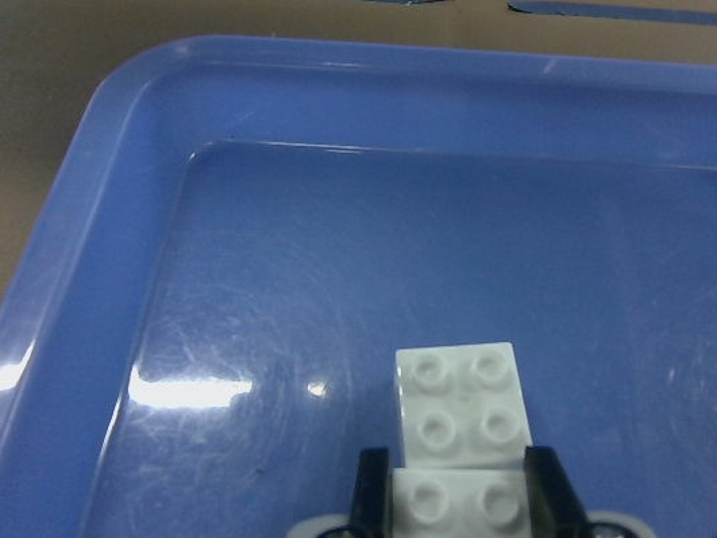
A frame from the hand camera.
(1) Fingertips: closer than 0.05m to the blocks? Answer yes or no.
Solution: Yes.
